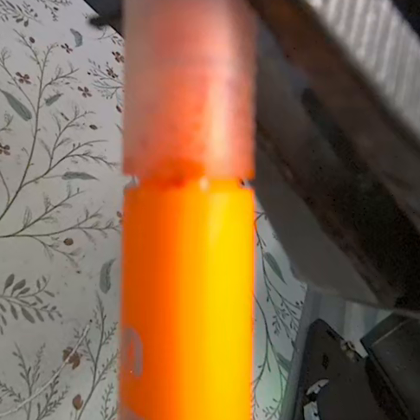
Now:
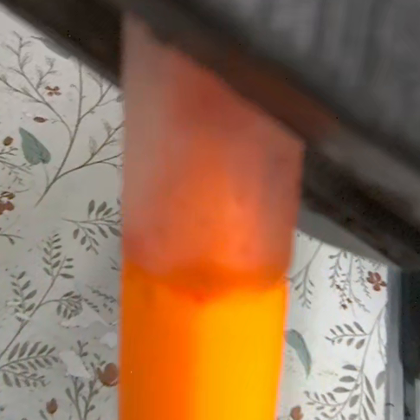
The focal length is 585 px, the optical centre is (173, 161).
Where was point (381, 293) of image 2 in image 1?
out of view
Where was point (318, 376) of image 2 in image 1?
out of view
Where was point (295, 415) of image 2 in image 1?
out of view
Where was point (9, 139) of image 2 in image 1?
out of view
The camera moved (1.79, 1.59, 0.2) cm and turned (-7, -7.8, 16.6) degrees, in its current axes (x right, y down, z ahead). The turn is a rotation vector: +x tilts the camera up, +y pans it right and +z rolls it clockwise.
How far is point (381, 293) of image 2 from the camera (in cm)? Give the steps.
Same point in image 1: out of view, so can't triangulate
Depth ≈ 39.2 cm
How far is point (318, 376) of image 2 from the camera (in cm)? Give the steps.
Same point in image 1: out of view, so can't triangulate
Depth ≈ 33.3 cm
